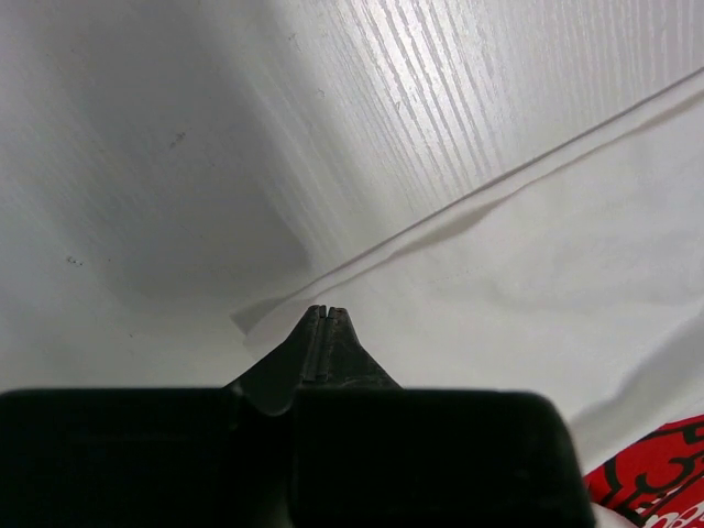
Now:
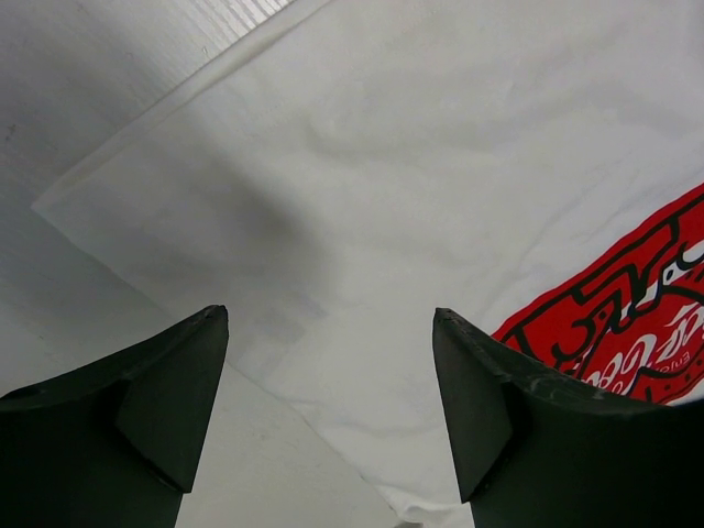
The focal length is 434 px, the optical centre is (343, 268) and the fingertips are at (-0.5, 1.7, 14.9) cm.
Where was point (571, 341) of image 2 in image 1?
[661, 476]
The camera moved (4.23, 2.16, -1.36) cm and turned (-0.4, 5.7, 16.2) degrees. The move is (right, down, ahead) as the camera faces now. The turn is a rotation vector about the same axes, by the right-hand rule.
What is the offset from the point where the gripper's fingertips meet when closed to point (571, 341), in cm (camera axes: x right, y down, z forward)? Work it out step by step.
Same point in image 1: (661, 476)
Lens distortion: small
Without the rotation = (661, 476) rotated by (0.4, -5.7, -16.2) degrees = (639, 374)
Parallax in x = 639 - 571 = 68 px
Pixels from centre = 639 - 343 = 296 px
Depth = (focal length · move right - pixels from centre · move ahead) / parallax = (434 · 4.23 - 296 · (-1.36)) / 68 = (1835.82 - (-402.56)) / 68 = 2238.38 / 68 = 32.9 cm
Right of the camera ≈ 17.5 cm
Down from the camera ≈ 5.6 cm
From the fingertips = (right, down, depth) - fingertips = (17.5, 5.6, 32.9) - (-0.5, 1.7, 14.9) = (18.0, 3.9, 18.0) cm
Between the fingers? no
